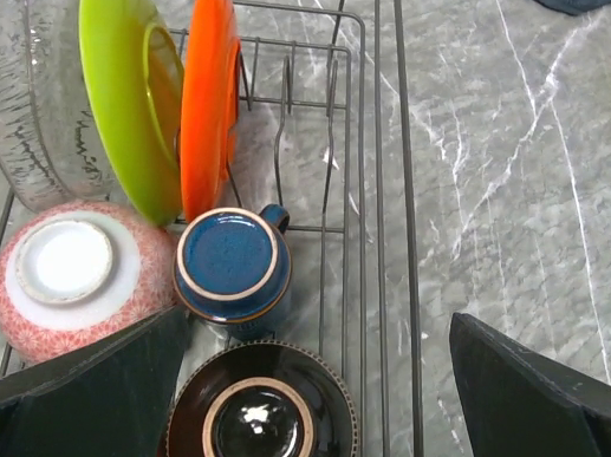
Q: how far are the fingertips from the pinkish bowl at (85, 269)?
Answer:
15.8 cm
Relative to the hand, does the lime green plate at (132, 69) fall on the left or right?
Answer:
left
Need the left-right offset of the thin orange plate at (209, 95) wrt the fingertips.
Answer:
5.9 cm left
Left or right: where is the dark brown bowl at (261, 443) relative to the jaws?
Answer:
left
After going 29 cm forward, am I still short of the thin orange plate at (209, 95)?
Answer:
no
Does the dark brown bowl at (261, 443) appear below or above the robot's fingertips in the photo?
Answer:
below
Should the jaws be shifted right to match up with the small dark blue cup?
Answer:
no
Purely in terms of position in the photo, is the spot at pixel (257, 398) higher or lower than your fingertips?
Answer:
lower
